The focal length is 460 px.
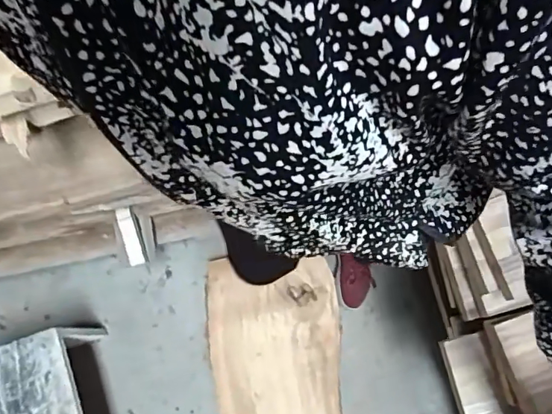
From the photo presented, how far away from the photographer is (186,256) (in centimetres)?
133.6

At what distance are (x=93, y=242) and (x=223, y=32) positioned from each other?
114.9cm

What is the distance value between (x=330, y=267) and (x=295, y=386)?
0.31 meters

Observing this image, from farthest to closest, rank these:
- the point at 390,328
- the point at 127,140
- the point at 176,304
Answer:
the point at 176,304 > the point at 390,328 > the point at 127,140

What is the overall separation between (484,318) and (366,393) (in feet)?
1.65

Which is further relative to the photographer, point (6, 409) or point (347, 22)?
point (6, 409)

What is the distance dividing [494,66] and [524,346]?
57.2cm

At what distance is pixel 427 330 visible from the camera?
1188 mm

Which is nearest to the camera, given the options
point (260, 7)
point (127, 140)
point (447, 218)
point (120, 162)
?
point (260, 7)

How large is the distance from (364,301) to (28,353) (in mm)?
767

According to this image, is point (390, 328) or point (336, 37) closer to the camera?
point (336, 37)

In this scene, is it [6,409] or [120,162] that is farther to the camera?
[6,409]

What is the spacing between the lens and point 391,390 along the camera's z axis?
113.2 centimetres

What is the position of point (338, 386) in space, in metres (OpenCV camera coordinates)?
(0.157, 0.448, 1.107)

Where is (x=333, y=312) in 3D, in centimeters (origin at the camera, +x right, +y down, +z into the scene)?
(15.2, 27.4, 116.1)

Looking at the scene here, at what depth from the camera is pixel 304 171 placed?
0.751ft

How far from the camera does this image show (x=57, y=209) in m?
0.98

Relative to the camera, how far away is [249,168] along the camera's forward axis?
230 millimetres

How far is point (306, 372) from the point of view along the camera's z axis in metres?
1.12

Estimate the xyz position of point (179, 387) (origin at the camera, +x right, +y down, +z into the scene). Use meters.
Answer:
(-0.242, 0.472, 1.223)

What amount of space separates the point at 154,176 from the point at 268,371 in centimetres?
95.0

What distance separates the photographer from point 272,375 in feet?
3.74

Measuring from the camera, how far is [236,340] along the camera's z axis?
3.859ft
